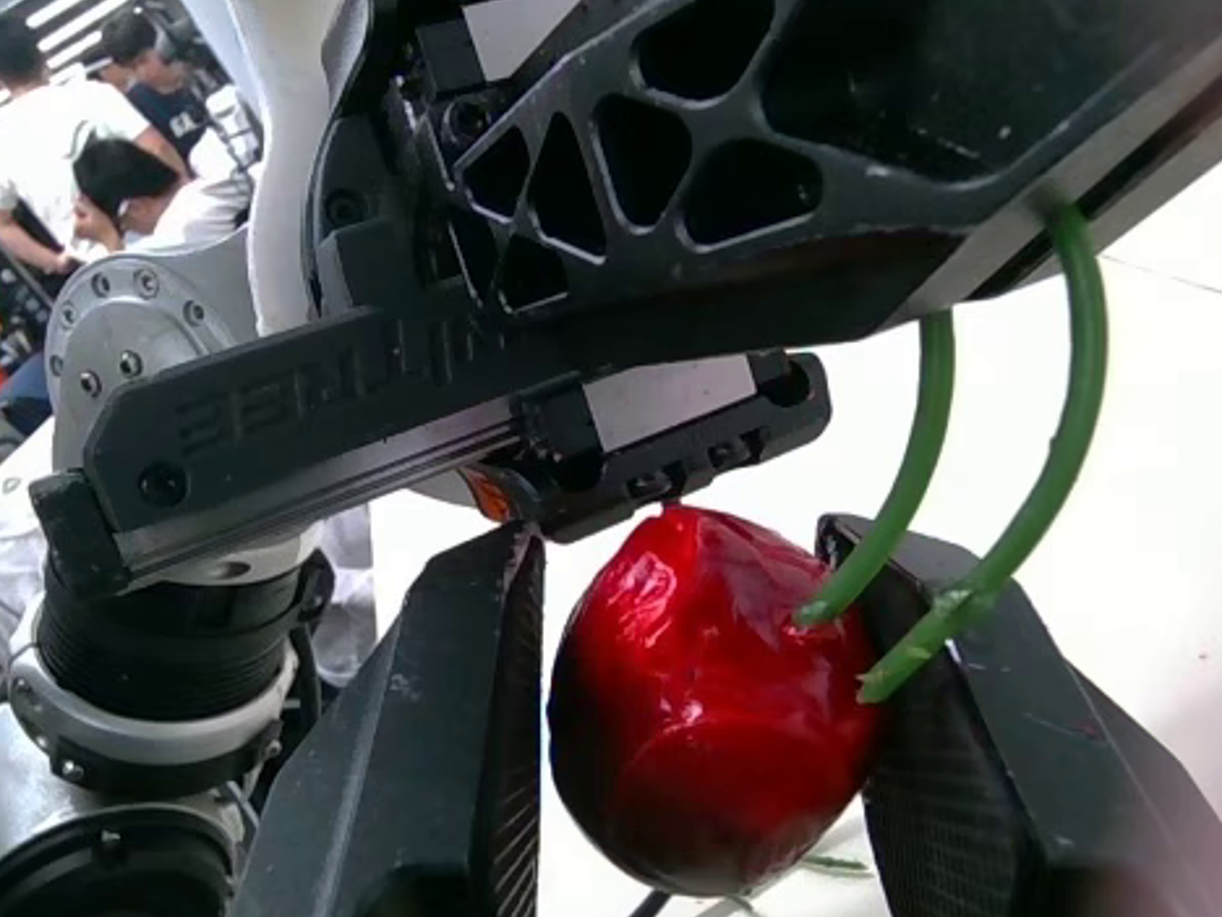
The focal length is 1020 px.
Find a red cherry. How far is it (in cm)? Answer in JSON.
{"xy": [711, 727], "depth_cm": 7.1}
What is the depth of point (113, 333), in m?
0.201
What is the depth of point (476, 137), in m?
0.093
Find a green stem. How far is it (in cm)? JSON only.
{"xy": [967, 599], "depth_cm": 6.8}
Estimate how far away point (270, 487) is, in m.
0.097
